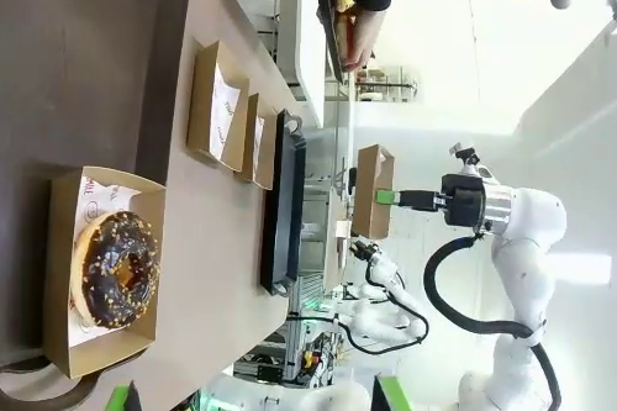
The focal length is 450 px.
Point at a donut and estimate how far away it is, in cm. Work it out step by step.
Location: (115, 264)
Edges: (114, 212), (114, 327)
Apparent size = 327 - 212 = 115 px
True size ~ 8.8 cm
Depth = focal length * true size / apparent size = 450 * 8.8 / 115 = 34.4 cm
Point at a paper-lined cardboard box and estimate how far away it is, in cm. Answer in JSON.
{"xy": [209, 116], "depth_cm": 50.7}
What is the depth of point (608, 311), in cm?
207.0
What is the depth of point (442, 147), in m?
4.161
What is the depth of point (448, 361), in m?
4.000
